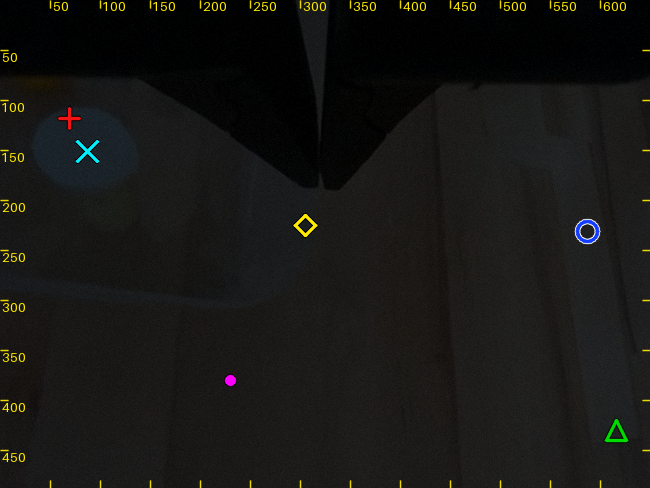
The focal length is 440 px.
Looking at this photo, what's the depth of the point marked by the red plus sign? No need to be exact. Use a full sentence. Relative to the camera, the point marked by the red plus sign sits at a depth of 14 centimetres.
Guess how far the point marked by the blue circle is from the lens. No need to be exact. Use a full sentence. The point marked by the blue circle lies at roughly 29 centimetres from the camera.
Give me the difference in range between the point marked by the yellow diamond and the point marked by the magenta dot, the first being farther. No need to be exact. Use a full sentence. The distance from the camera to the point marked by the yellow diamond exceeds that to the point marked by the magenta dot by 3 centimetres.
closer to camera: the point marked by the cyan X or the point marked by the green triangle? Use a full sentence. Comparing how far the point marked by the cyan X and the point marked by the green triangle are from the camera, the nearer is the point marked by the cyan X.
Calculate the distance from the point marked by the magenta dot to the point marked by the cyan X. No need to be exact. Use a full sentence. The direct distance between the point marked by the magenta dot and the point marked by the cyan X works out to 11 centimetres.
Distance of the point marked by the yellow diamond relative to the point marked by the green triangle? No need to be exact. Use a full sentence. From the point marked by the green triangle to the point marked by the yellow diamond it is 23 centimetres.
